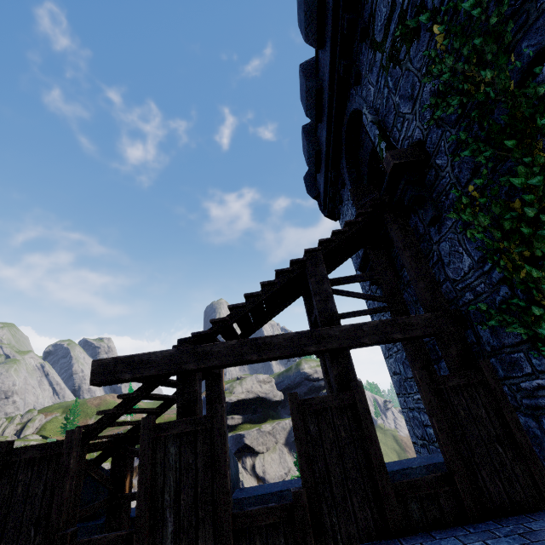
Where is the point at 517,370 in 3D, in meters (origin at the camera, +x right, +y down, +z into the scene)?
(3.53, 1.41, 3.93)

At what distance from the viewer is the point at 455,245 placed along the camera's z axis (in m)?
4.78

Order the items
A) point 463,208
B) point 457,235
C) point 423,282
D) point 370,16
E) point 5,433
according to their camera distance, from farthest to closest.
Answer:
point 5,433, point 370,16, point 423,282, point 457,235, point 463,208

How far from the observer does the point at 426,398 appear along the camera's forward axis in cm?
379

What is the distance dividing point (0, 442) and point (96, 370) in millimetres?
1417

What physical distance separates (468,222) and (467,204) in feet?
1.49

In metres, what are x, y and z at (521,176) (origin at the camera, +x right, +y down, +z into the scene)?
(2.88, -1.11, 3.15)

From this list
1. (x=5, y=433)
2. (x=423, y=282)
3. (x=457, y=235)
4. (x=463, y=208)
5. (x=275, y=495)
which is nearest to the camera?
(x=463, y=208)

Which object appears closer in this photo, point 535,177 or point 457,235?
point 535,177

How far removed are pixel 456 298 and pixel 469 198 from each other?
1.99m

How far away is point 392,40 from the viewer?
548cm

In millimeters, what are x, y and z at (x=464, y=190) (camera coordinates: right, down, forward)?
(3014, -1290, 4277)

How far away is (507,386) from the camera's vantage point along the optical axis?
4191 mm

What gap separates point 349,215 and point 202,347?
8724mm

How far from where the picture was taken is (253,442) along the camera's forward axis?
219 ft

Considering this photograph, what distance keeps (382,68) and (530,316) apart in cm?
582

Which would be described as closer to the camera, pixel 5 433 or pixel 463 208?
pixel 463 208

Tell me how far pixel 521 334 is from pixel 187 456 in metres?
4.67

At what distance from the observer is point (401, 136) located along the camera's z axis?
19.2 ft

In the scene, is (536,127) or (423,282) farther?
(423,282)

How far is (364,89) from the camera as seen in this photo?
7.25 metres

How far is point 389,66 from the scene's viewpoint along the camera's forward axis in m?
5.78

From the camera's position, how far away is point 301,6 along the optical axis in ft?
27.3
